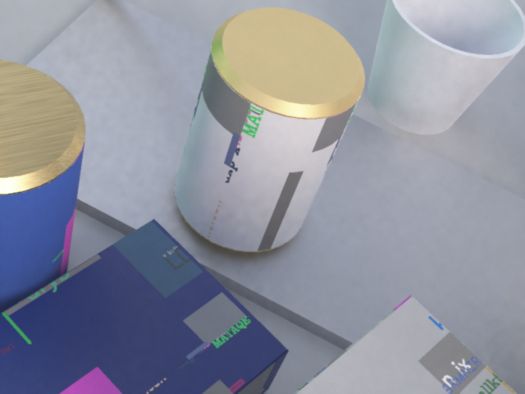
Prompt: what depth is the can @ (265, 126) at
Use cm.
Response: The depth is 39.3 cm.

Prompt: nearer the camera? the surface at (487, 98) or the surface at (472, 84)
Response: The surface at (472, 84) is nearer.

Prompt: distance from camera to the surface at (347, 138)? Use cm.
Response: The surface at (347, 138) sits about 54.3 cm away.

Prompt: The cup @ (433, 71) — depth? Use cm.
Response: The camera is 52.4 cm from the cup @ (433, 71).

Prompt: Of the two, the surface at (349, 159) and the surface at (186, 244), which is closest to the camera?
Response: Should be the surface at (186, 244).

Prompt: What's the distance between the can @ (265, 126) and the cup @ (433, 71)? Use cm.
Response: About 17.1 cm.

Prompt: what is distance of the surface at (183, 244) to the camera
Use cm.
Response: Roughly 46.1 cm.

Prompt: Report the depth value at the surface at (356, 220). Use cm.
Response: About 50.1 cm from the camera.

